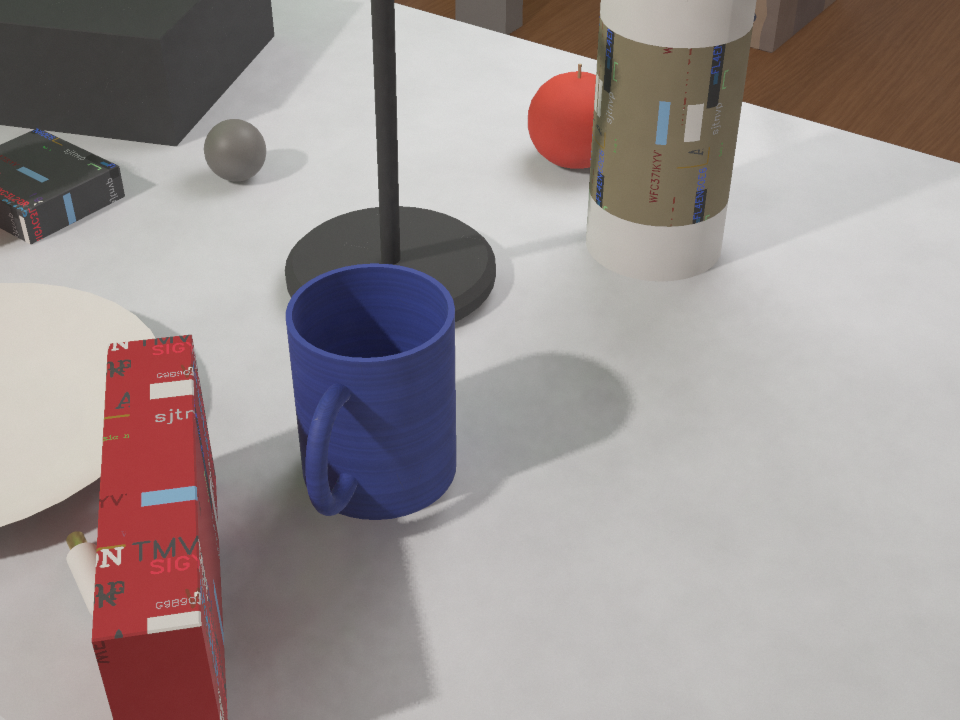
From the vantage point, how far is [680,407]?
702 millimetres

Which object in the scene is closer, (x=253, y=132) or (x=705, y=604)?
(x=705, y=604)

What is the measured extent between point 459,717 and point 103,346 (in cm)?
31.6

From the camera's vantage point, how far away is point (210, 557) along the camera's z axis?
549 millimetres

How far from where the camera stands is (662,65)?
0.712 metres

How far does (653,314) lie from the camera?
771mm

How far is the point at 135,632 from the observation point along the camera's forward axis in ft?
1.505

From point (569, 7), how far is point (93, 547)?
2.910 meters

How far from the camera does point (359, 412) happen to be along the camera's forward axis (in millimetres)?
590

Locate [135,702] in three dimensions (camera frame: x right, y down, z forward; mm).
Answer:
(-129, 129, 480)

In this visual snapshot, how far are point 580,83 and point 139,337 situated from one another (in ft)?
1.155

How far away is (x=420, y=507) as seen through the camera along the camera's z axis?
0.637 metres

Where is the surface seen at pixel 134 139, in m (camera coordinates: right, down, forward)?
(-0.254, -0.162, 0.939)

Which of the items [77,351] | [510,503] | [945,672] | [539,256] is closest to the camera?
[945,672]

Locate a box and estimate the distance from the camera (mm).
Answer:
(158, 540), 495 mm

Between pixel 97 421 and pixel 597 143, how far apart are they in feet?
1.094

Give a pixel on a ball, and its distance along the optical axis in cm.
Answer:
(235, 150), 86.6 cm

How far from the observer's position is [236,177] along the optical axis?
0.879 meters

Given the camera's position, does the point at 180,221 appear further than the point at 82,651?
Yes
